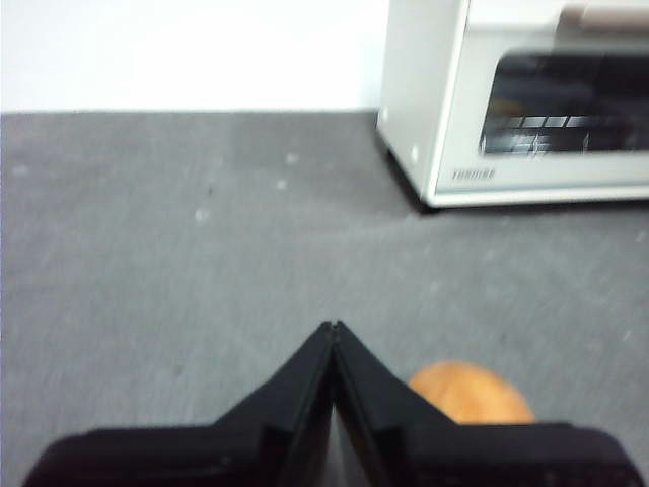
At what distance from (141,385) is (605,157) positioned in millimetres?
447

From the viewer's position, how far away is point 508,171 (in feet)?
1.432

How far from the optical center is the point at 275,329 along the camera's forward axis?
0.329 metres

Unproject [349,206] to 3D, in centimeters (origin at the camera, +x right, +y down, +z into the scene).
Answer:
(1.8, -4.0, 48.7)

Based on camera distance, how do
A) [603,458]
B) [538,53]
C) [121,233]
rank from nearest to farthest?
[603,458]
[538,53]
[121,233]

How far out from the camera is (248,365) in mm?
299

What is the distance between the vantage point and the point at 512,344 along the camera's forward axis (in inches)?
12.84

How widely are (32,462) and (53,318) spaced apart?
0.116 m

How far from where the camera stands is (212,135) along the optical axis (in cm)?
64.3

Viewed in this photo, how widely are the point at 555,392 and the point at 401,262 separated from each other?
15.8cm

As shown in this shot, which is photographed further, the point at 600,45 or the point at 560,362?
the point at 600,45

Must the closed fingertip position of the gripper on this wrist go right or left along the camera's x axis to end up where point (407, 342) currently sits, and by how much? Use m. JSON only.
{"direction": "right", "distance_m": 0.051}

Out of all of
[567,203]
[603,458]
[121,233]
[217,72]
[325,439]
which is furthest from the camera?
[217,72]

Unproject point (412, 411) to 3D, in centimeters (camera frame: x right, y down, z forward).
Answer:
(1.4, 3.0, 8.2)

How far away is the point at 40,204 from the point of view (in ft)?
1.519

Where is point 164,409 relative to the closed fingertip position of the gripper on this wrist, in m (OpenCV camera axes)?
(-0.099, 0.067, 0.147)

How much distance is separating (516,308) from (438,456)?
33.4 centimetres

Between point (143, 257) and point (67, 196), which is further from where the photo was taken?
point (67, 196)

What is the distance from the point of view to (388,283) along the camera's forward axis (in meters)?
0.379

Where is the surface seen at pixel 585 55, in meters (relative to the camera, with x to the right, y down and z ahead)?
(0.209, -0.156, 0.382)

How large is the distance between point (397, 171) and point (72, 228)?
14.06 inches

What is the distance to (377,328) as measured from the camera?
0.334m

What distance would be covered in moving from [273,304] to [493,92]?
0.253 meters

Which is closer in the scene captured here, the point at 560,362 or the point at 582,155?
the point at 560,362

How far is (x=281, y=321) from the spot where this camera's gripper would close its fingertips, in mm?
218

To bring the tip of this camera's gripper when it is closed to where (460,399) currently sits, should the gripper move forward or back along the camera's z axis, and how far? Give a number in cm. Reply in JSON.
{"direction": "forward", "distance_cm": 9.1}

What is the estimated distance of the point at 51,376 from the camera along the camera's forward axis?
28.5 centimetres
